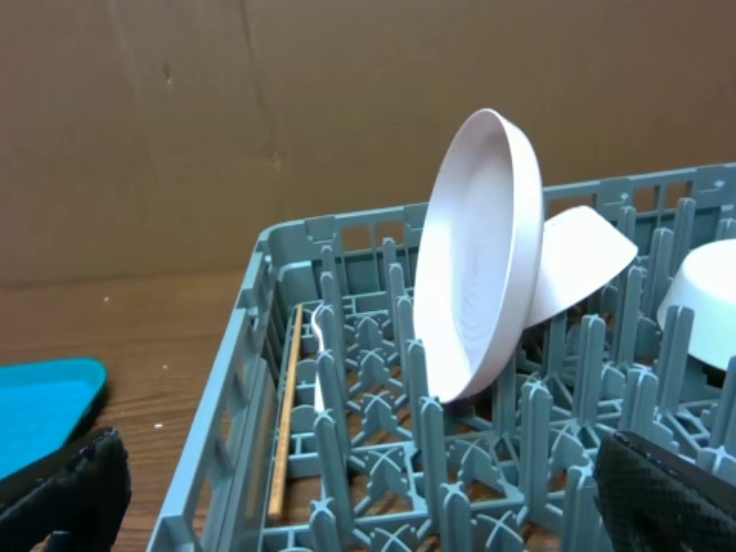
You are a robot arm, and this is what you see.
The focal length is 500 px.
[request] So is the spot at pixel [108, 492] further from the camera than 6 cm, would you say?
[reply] yes
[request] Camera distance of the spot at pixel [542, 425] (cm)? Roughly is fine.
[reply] 24
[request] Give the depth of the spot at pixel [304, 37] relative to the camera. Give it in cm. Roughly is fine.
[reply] 52
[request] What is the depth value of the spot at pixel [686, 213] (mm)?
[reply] 418
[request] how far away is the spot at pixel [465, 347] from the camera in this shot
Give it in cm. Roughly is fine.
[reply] 32
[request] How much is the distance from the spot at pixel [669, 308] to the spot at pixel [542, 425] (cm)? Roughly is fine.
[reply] 12
